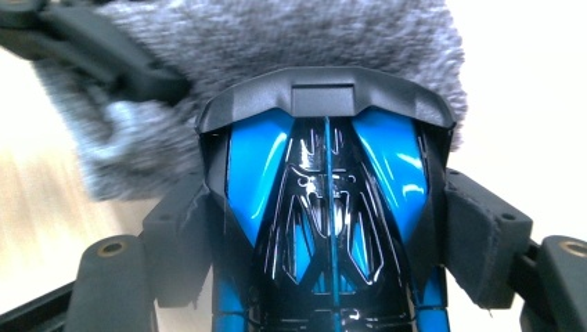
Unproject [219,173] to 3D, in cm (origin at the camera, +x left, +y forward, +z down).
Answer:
(1.9, 7.8, 0.2)

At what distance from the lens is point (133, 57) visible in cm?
8.6

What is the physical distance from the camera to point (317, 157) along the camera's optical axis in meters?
0.078

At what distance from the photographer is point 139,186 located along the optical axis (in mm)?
110

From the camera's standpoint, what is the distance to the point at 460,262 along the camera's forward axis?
0.072 metres

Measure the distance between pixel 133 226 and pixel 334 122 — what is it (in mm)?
143

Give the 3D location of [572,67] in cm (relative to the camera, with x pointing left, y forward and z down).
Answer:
(-19.6, 21.0, -6.9)

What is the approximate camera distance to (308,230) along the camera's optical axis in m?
0.076

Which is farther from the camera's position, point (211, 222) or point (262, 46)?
point (262, 46)

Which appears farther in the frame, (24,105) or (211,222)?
(24,105)

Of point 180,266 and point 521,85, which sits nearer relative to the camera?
point 180,266

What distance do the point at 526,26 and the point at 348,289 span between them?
27.4 centimetres

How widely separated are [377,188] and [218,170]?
41 mm

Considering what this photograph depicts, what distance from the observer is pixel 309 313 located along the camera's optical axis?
2.95 inches

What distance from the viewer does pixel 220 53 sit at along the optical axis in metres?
0.093

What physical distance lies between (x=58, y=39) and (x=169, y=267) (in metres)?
0.076

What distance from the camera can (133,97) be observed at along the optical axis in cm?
9.2
